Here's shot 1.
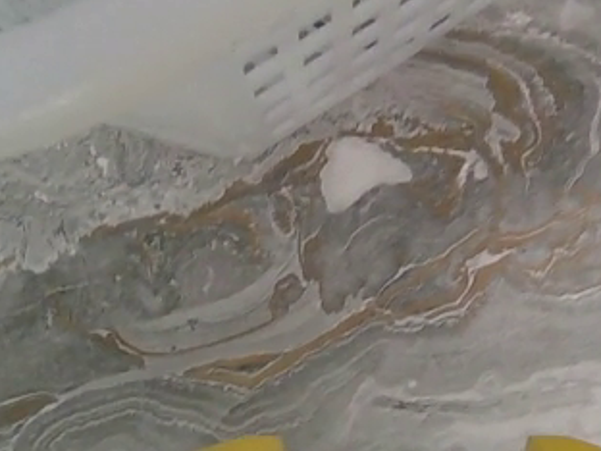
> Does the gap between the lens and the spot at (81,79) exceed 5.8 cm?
Yes
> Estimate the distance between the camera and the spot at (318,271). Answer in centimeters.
17.6
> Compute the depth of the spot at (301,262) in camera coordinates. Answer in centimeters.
17.7
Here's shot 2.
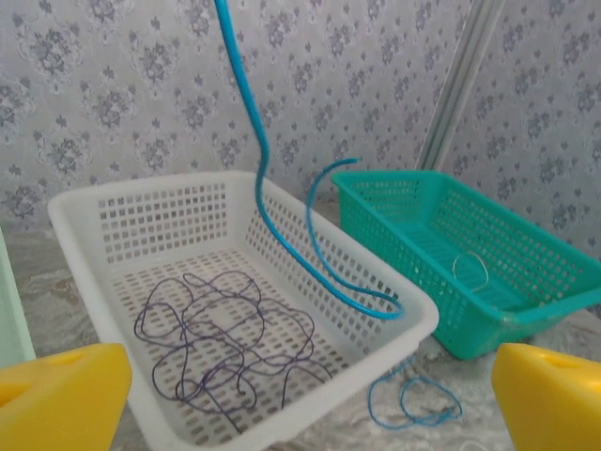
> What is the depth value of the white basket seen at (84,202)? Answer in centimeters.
40.3
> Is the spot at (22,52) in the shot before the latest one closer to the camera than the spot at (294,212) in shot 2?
Yes
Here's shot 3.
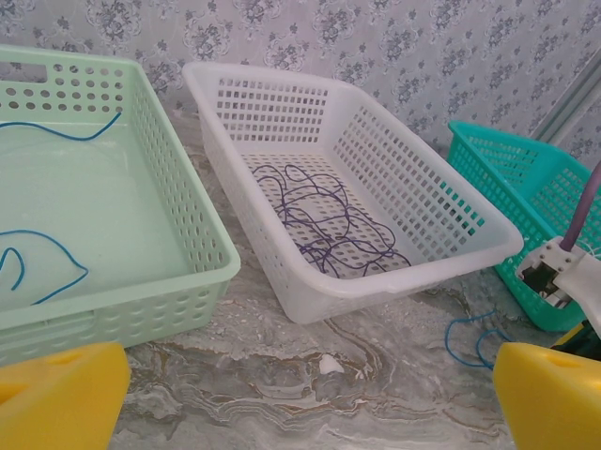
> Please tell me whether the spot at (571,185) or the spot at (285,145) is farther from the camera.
spot at (571,185)
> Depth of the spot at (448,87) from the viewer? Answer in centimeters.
66.5
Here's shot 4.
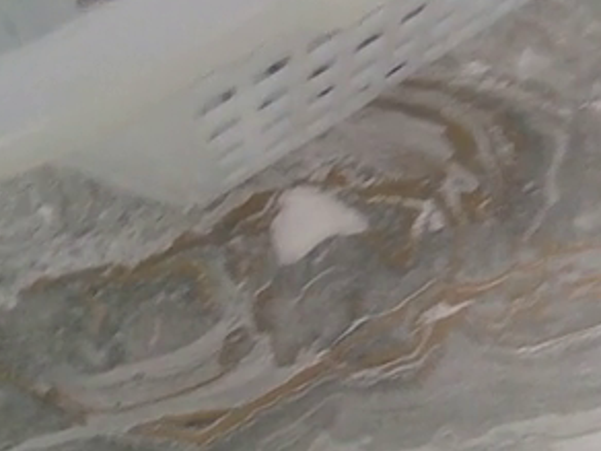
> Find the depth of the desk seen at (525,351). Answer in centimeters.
17.1
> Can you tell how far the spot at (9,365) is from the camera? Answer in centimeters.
18.6
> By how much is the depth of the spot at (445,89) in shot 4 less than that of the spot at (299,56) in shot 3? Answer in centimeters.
36.0
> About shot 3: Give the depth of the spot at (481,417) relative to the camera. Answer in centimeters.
32.1
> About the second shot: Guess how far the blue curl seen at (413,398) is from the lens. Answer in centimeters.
37.7
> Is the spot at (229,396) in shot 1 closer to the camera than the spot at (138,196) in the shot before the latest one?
Yes
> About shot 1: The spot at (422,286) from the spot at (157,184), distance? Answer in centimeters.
7.0
